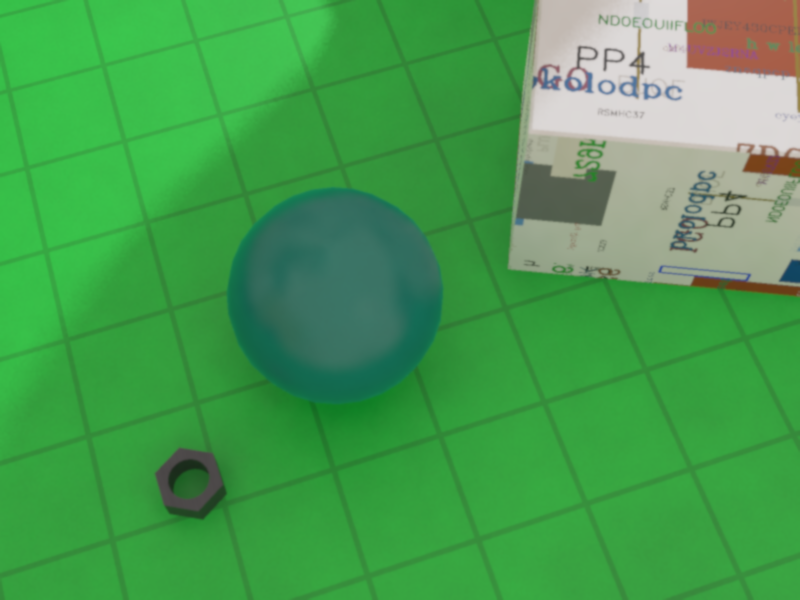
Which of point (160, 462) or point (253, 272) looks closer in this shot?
point (253, 272)

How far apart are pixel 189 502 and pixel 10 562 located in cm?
5.0

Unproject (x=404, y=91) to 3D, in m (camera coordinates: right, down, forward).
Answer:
(0.001, -0.066, 0.382)

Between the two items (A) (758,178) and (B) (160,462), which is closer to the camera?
(A) (758,178)

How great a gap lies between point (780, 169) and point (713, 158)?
1.7 cm

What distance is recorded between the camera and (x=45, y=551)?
318 millimetres

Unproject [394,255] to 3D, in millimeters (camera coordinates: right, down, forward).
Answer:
(-1, -11, 297)

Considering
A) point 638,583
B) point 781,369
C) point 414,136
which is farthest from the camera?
point 414,136

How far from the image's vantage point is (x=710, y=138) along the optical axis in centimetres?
28.8

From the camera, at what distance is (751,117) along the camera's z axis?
29.1 centimetres

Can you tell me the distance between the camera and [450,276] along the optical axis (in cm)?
35.3

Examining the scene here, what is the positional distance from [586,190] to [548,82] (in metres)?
0.031

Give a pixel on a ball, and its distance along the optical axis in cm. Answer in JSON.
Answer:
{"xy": [335, 295], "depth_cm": 29.1}

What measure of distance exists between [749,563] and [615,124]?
120mm

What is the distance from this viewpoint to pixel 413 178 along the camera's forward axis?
1.208ft

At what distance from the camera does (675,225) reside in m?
0.321

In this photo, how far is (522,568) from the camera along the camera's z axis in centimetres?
31.5

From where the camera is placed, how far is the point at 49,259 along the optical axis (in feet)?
1.171
